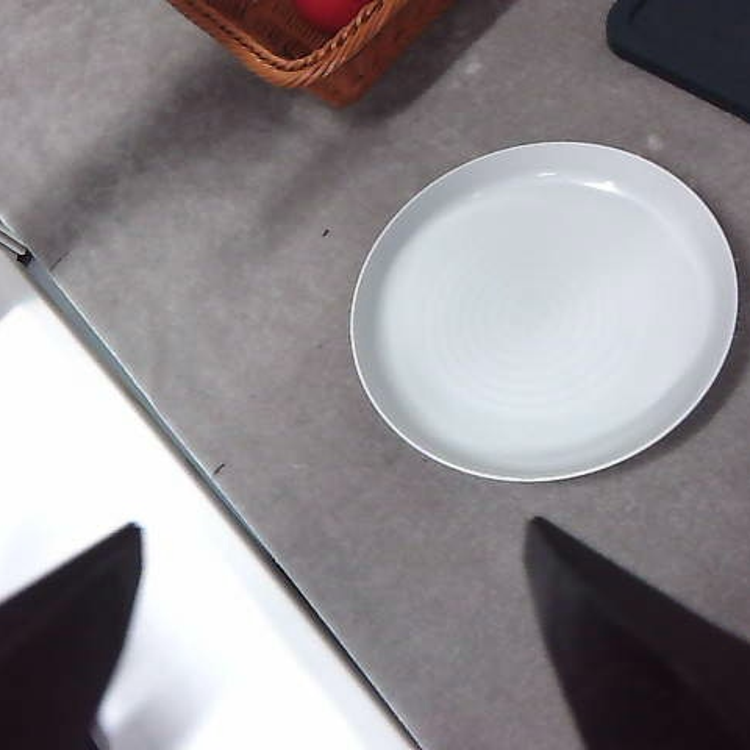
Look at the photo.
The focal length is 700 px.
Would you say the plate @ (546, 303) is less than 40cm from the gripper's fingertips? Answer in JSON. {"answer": true}
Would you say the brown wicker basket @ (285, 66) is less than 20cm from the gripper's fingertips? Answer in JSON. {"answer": false}
